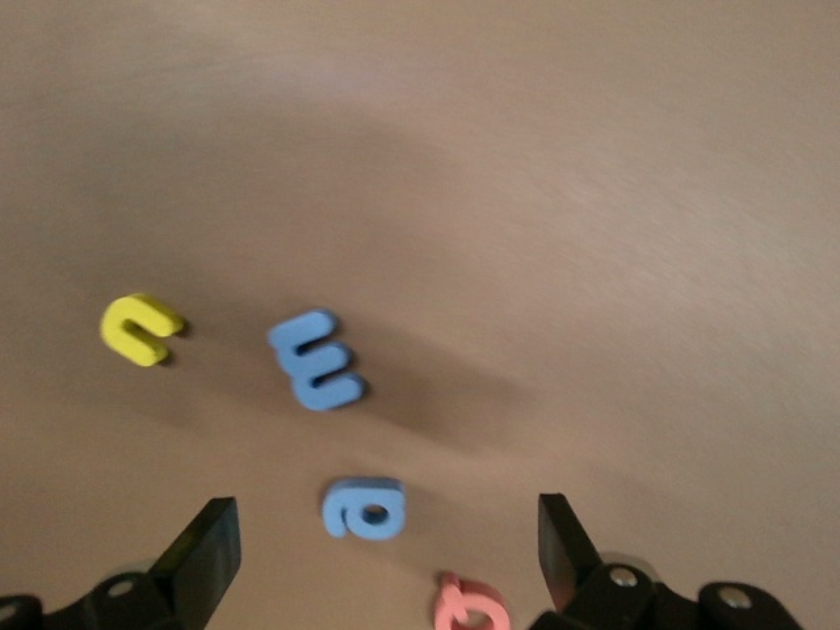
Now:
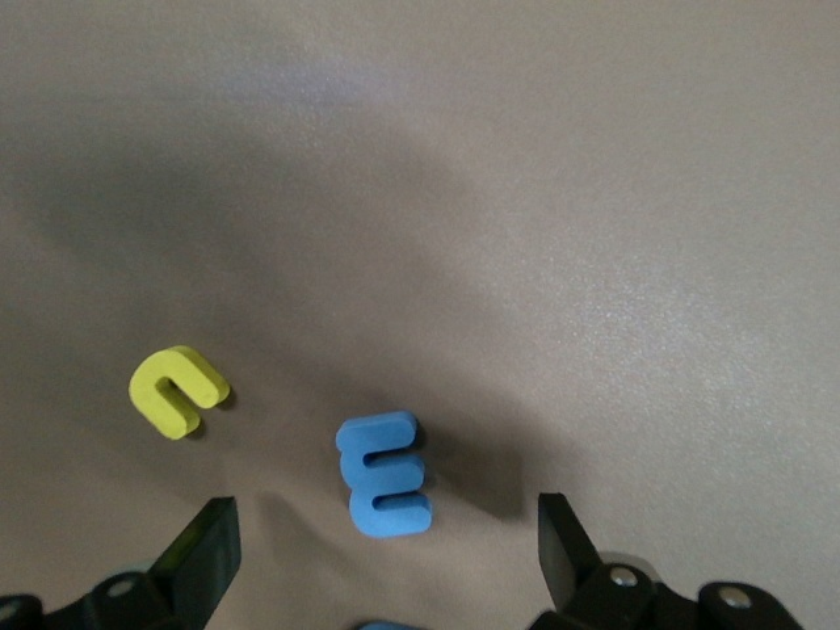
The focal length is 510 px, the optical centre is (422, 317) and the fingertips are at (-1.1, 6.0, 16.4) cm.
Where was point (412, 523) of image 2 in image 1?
[345, 393]
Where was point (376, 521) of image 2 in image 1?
[316, 397]
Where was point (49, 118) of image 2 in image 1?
out of view
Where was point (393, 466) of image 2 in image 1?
[320, 352]
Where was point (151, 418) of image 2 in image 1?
[124, 352]
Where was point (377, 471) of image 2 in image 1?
[308, 358]
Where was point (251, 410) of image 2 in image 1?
[205, 334]
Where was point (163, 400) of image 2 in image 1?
[131, 338]
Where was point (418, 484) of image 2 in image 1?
[344, 364]
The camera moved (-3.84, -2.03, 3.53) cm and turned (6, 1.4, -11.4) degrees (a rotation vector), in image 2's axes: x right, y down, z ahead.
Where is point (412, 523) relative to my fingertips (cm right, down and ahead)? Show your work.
Same point in image 1: (345, 393)
Lens distortion: small
Without the rotation = (345, 393) rotated by (-6, -1.4, 11.4) degrees = (311, 430)
Parallax in x = 311 - 412 = -101 px
Pixels from centre = 311 - 422 = -111 px
Depth = (focal length × move right - pixels from centre × move ahead) / parallax = (510 × (-3.84) - (-111) × 3.53) / (-101) = (-1958.4 - (-391.83)) / (-101) = -1566.57 / (-101) = 15.5 cm
Right of the camera = (x - centre x) × depth / focal length = (412 - 422) × 15.5 / 510 = -0.3 cm
Down from the camera = (y - centre y) × depth / focal length = (523 - 317) × 15.5 / 510 = 6.3 cm
From the fingertips = (right, down, depth) - fingertips = (-0.3, 6.3, 15.5) - (-1.1, 6.0, 16.4) = (0.8, 0.3, -0.9) cm
Between the fingers? yes
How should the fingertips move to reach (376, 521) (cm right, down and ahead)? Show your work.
Same point in image 1: (316, 397)
Lens distortion: small
Without the rotation = (316, 397) rotated by (-6, -1.4, 11.4) degrees = (281, 428)
Parallax in x = 281 - 376 = -95 px
Pixels from centre = 281 - 422 = -141 px
Depth = (focal length × move right - pixels from centre × move ahead) / parallax = (510 × (-3.84) - (-141) × 3.53) / (-95) = (-1958.4 - (-497.73)) / (-95) = -1460.67 / (-95) = 15.4 cm
Right of the camera = (x - centre x) × depth / focal length = (376 - 422) × 15.4 / 510 = -1.4 cm
Down from the camera = (y - centre y) × depth / focal length = (521 - 317) × 15.4 / 510 = 6.2 cm
From the fingertips = (right, down, depth) - fingertips = (-1.4, 6.2, 15.4) - (-1.1, 6.0, 16.4) = (-0.3, 0.2, -1.0) cm
Between the fingers? yes
